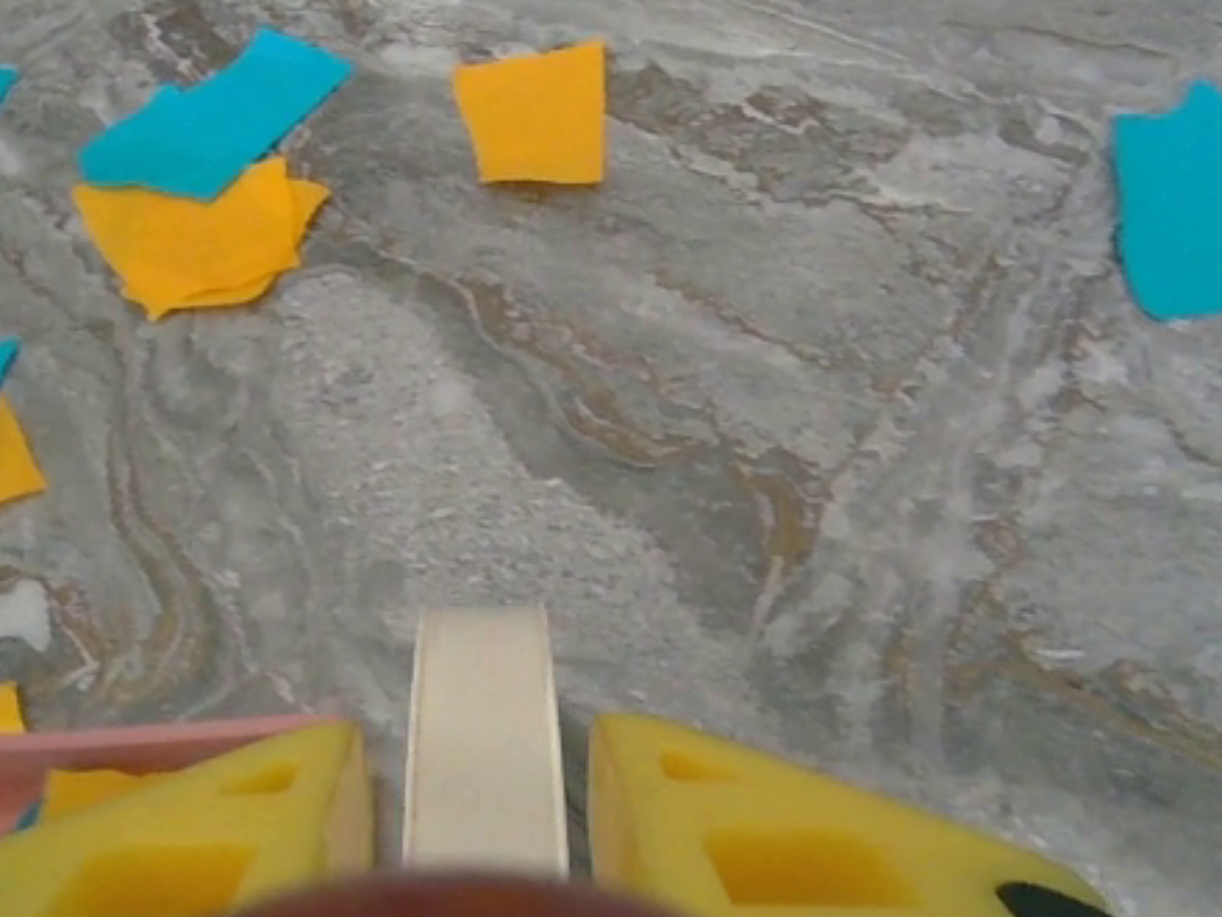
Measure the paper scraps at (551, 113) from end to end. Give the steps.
True size ≈ 4.8 cm
Edge pixels: (459, 113), (606, 113)
Size in the image = 606 - 459 = 147 px
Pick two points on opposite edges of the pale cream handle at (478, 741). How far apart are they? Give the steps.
True size ≈ 1.3 cm
Edge pixels: (409, 741), (559, 741)
Size in the image = 559 - 409 = 150 px
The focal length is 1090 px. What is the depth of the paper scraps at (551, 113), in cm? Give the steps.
Depth = focal length × true size / size in the image = 1090 × 4.8 / 147 = 35.6 cm
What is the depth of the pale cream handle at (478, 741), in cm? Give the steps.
Depth = focal length × true size / size in the image = 1090 × 1.3 / 150 = 9.4 cm
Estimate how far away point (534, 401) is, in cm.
29.7
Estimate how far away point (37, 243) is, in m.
0.357
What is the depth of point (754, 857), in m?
0.072
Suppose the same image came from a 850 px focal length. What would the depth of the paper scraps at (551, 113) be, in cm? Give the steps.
Depth = focal length × true size / size in the image = 850 × 4.8 / 147 = 27.8 cm
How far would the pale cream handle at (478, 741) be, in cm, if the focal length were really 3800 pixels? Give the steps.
Depth = focal length × true size / size in the image = 3800 × 1.3 / 150 = 32.9 cm
